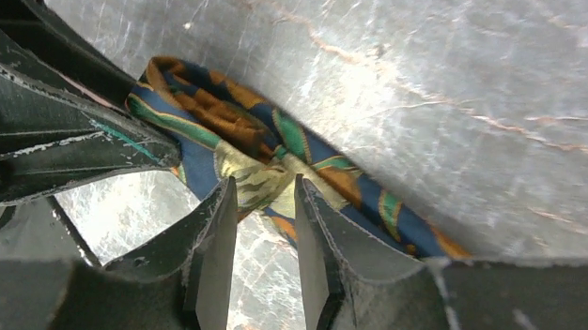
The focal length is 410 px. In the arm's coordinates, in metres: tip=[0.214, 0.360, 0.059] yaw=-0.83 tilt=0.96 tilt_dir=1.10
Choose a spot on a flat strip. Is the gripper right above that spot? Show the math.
Flat strip: pixel (362, 201)
Spot straight below the gripper: (314, 174)
Offset right in the picture ≈ 0.025 m
Offset up in the picture ≈ -0.010 m
Picture right, in the arm's axes = (cos(yaw), sin(yaw)) = (cos(-0.83), sin(-0.83)) = (0.675, -0.738)
Picture up, in the arm's axes = (-sin(yaw), cos(yaw)) = (0.738, 0.675)
Move = offset right · picture right + offset up · picture up = 0.025 · (0.675, -0.738) + (-0.010) · (0.738, 0.675) = (0.009, -0.025) m
Target = tip + move = (0.214, 0.360) + (0.009, -0.025) = (0.223, 0.335) m
Length of the move = √(0.009² + (-0.025)²) = 0.027 m
Lined up (within 0.02 m)? 0.027 ≥ 0.02, so no
